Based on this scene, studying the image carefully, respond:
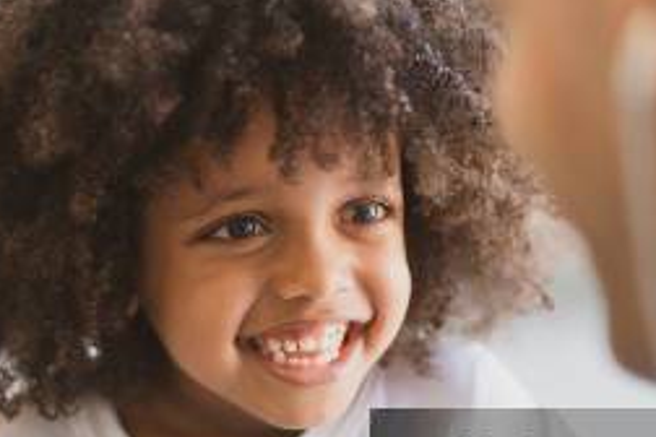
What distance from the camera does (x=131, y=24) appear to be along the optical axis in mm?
970

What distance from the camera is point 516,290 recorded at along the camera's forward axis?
46.6 inches

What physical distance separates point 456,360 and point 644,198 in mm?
505

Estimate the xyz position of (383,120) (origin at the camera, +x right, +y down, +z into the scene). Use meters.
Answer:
(0.03, -0.05, 1.00)

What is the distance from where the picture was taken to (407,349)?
1136 millimetres

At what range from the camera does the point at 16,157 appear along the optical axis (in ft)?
3.45

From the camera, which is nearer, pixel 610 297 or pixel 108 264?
pixel 610 297

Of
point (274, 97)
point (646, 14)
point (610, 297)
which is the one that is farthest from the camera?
point (274, 97)

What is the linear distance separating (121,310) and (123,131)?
14cm

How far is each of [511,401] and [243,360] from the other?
0.65ft

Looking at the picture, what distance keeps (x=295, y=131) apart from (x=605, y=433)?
0.33 m

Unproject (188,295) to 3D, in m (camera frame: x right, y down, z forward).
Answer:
(-0.08, 0.04, 1.02)

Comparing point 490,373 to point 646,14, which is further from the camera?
point 490,373

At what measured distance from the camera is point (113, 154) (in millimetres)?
1002

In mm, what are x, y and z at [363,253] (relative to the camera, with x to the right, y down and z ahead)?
(19, 19, 1015)

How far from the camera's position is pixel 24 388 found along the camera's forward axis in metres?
1.09

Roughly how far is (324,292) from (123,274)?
0.15 m

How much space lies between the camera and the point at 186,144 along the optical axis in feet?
3.27

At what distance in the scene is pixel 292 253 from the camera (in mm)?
993

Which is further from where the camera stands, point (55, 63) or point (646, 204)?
point (55, 63)

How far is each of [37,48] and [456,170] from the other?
24 cm

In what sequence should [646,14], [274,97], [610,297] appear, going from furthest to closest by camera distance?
1. [274,97]
2. [610,297]
3. [646,14]

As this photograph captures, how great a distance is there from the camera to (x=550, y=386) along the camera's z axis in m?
1.74
